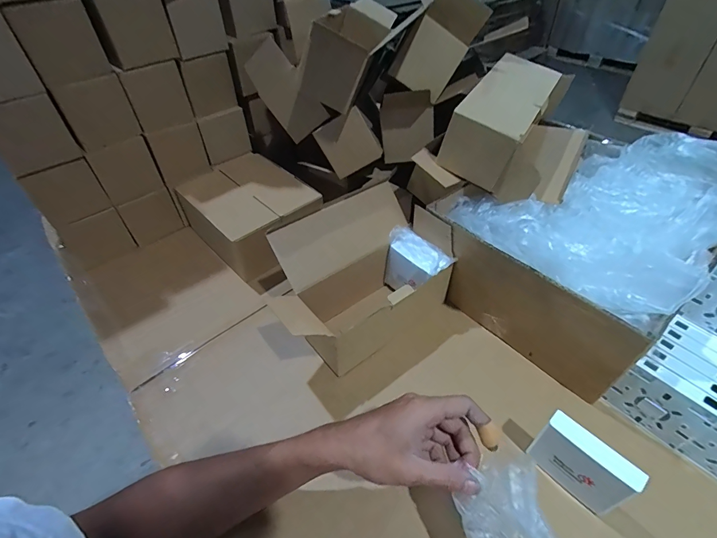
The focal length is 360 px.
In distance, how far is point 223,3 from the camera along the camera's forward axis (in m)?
0.66

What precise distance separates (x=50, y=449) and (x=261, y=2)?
143.7 cm

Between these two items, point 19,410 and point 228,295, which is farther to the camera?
point 19,410

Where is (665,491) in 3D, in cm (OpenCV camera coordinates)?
(34.2, 24.8, 40.3)

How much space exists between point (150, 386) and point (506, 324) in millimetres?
504

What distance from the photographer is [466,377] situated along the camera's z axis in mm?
524

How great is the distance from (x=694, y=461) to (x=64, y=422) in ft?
5.25

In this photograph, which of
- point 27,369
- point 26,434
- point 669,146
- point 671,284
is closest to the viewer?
point 671,284

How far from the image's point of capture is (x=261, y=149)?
2.809ft

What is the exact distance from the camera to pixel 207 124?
0.70 meters

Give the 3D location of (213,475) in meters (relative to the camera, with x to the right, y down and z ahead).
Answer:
(-0.135, 0.192, 0.335)

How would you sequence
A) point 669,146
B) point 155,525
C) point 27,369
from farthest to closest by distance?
1. point 27,369
2. point 669,146
3. point 155,525

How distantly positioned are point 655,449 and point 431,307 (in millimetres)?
317

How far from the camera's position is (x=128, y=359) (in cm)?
50.8

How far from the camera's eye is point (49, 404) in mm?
1219

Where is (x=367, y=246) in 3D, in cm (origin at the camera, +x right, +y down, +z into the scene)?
(1.4, -3.3, 54.1)

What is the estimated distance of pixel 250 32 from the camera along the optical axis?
0.71 metres

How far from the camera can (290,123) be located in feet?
2.18

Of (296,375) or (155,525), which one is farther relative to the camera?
(296,375)

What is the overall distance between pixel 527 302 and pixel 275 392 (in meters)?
0.36

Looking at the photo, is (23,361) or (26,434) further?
(23,361)

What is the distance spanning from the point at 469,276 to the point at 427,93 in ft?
0.97

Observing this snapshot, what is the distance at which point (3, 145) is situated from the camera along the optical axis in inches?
25.35
